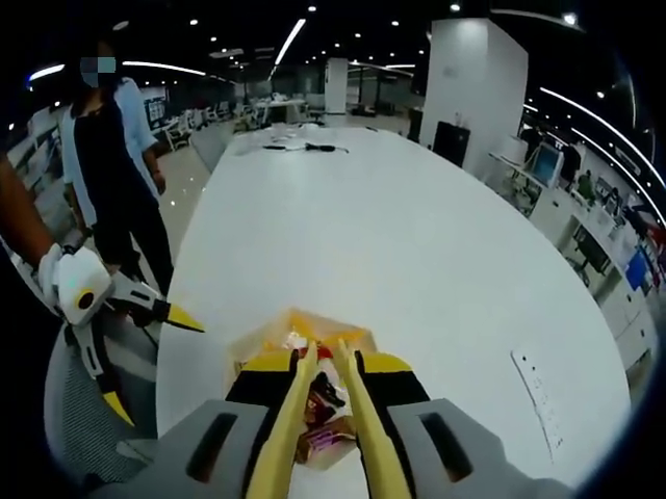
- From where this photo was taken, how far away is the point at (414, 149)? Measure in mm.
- 1127 mm
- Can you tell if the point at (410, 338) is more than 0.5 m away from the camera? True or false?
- False
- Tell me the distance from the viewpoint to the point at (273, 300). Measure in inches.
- 13.7 in
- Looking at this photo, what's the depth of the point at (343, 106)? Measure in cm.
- 496.3 cm
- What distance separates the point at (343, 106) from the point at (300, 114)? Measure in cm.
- 138.5 cm
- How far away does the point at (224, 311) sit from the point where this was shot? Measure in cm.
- 32.5 cm
